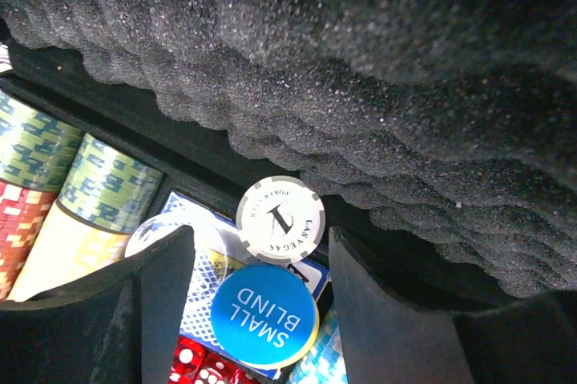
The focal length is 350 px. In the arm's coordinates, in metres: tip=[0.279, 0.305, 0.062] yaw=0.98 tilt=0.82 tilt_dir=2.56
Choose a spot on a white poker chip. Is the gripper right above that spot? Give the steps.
White poker chip: at (280, 215)
Where the gripper would land: (260, 231)
Gap right in the picture ≈ 0.009 m
Gap up in the picture ≈ 0.007 m
Picture right, in the arm's axes = (cos(yaw), sin(yaw)) = (cos(0.98), sin(0.98)) = (0.557, 0.830)
Picture up, in the arm's axes = (-sin(yaw), cos(yaw)) = (-0.830, 0.557)
Move = gap right * picture right + gap up * picture up = 0.009 * (0.557, 0.830) + 0.007 * (-0.830, 0.557) = (-0.001, 0.011) m
New position = tip + move = (0.279, 0.305) + (-0.001, 0.011) = (0.278, 0.316) m
Length of the move = sqrt((-0.001)^2 + 0.011^2) = 0.011 m
Lined up (within 0.02 m)? 0.011 < 0.02, so yes
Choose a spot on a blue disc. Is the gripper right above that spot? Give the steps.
Blue disc: at (263, 311)
Where the gripper would land: (260, 231)
Gap right in the picture ≈ 0.001 m
Gap up in the picture ≈ -0.040 m
Picture right, in the arm's axes = (cos(yaw), sin(yaw)) = (cos(0.98), sin(0.98)) = (0.557, 0.830)
Picture up, in the arm's axes = (-sin(yaw), cos(yaw)) = (-0.830, 0.557)
Move = gap right * picture right + gap up * picture up = 0.001 * (0.557, 0.830) + (-0.040) * (-0.830, 0.557) = (0.034, -0.021) m
New position = tip + move = (0.279, 0.305) + (0.034, -0.021) = (0.313, 0.284) m
Length of the move = sqrt(0.034^2 + (-0.021)^2) = 0.040 m
Lined up (within 0.02 m)? 0.040 >= 0.02, so no
